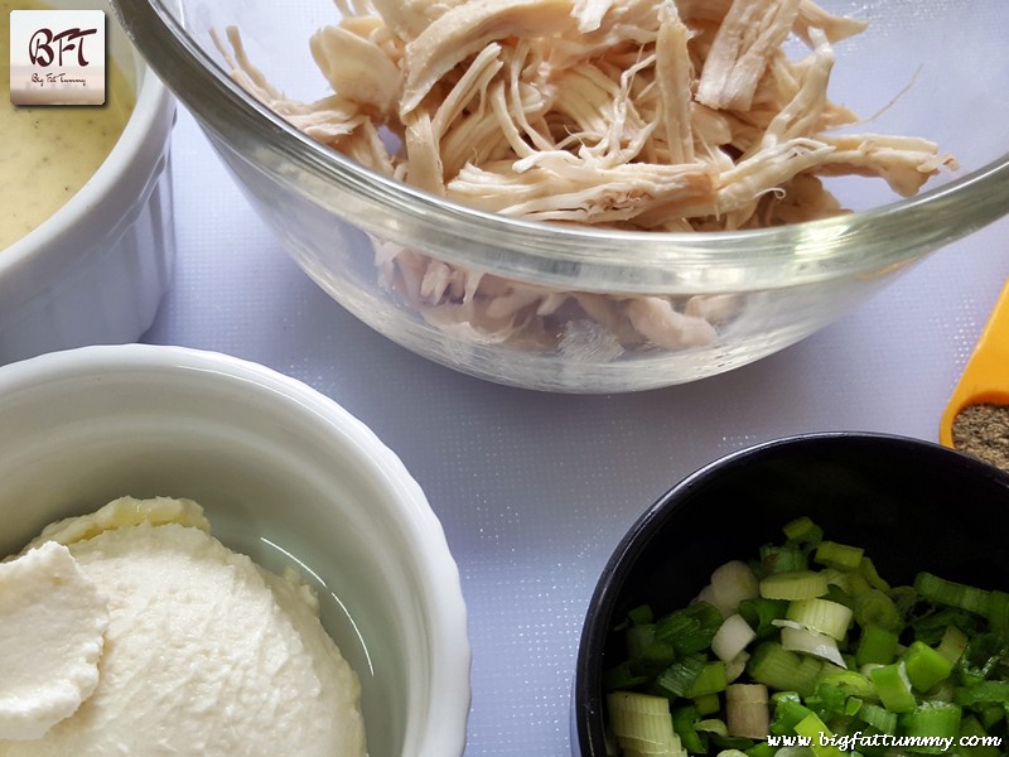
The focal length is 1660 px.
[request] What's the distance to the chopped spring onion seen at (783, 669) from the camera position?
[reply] 9.4 inches
